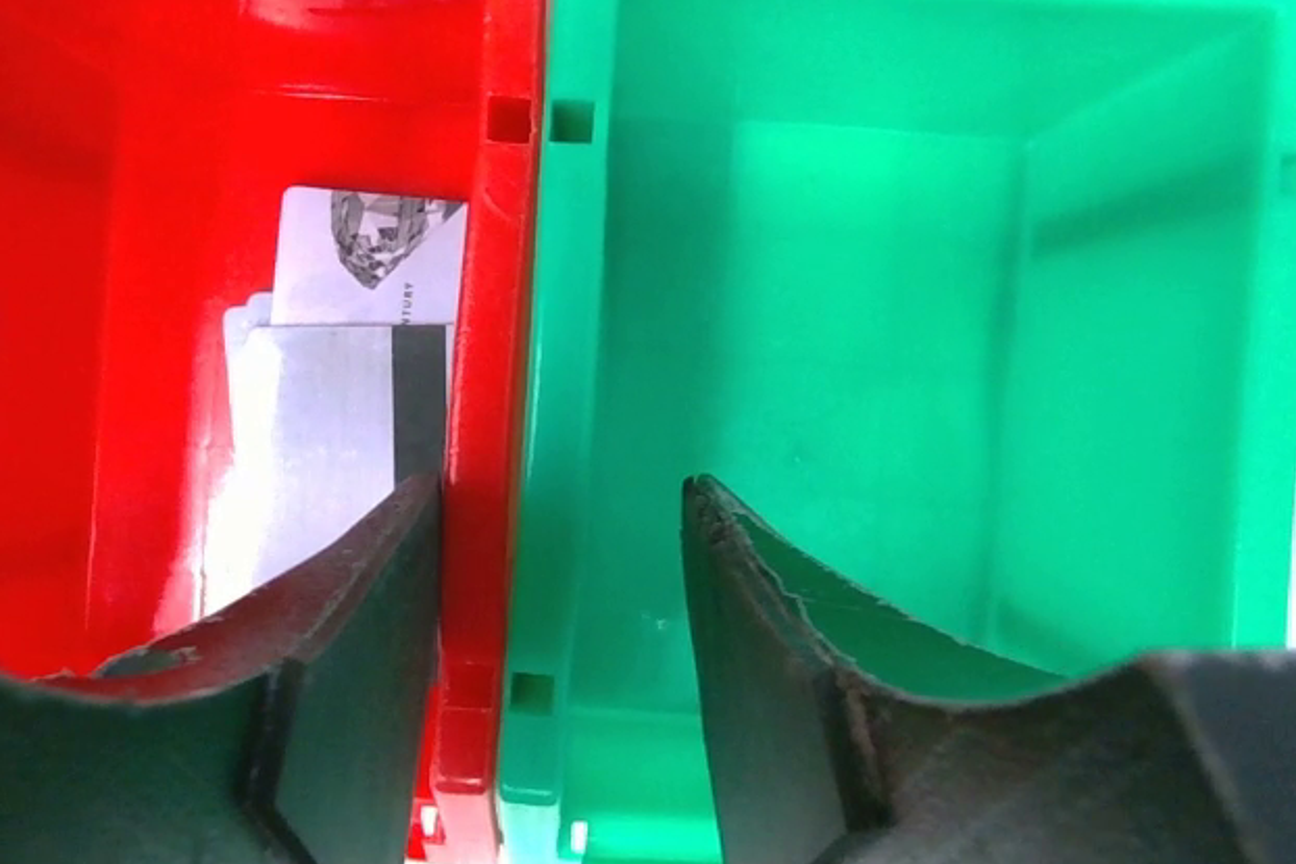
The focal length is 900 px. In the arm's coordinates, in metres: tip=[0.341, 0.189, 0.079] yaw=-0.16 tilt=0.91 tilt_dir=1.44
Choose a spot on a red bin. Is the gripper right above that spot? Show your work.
Red bin: pixel (196, 48)
Where the gripper would land: (561, 491)
Error right in the image ≈ -0.076 m
Error up in the image ≈ 0.088 m
Image right, in the arm's axes = (cos(yaw), sin(yaw)) = (cos(-0.16), sin(-0.16)) = (0.987, -0.159)
Image up, in the arm's axes = (-sin(yaw), cos(yaw)) = (0.159, 0.987)
Move = error right · image right + error up · image up = -0.076 · (0.987, -0.159) + 0.088 · (0.159, 0.987) = (-0.061, 0.099) m
Target = tip + move = (0.341, 0.189) + (-0.061, 0.099) = (0.280, 0.288) m
Distance to move = √((-0.061)² + 0.099²) = 0.116 m
Lined up (within 0.02 m)? 0.116 ≥ 0.02, so no
